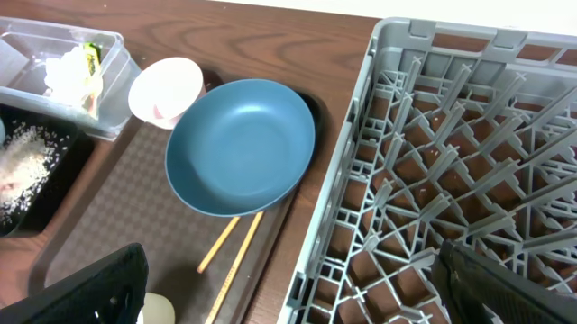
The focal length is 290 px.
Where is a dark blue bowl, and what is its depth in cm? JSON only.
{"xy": [239, 148], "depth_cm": 42.7}
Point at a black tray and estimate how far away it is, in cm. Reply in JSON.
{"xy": [31, 220], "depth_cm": 40.8}
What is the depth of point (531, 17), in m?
0.412
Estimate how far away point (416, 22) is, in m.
0.355
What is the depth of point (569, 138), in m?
0.300
